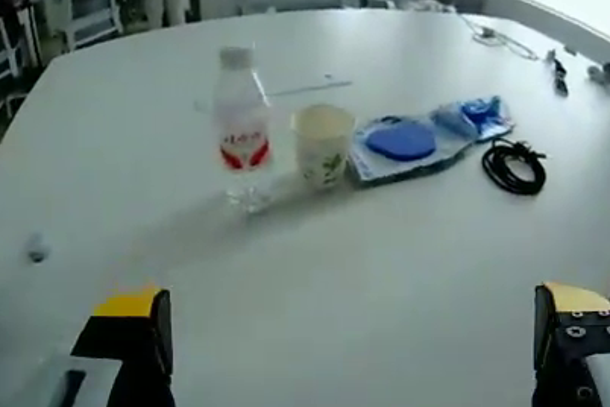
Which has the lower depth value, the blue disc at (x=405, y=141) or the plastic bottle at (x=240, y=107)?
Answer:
The plastic bottle
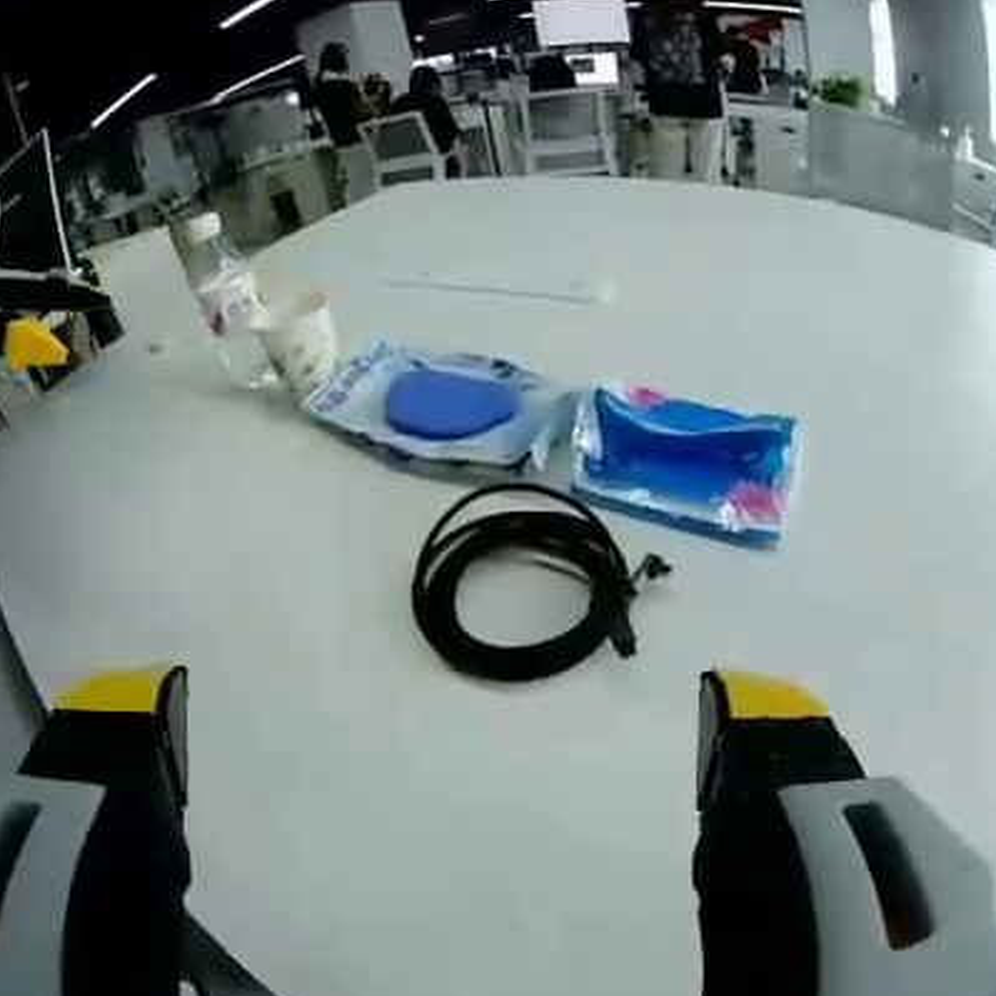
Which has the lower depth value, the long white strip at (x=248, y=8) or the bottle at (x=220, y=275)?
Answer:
The bottle
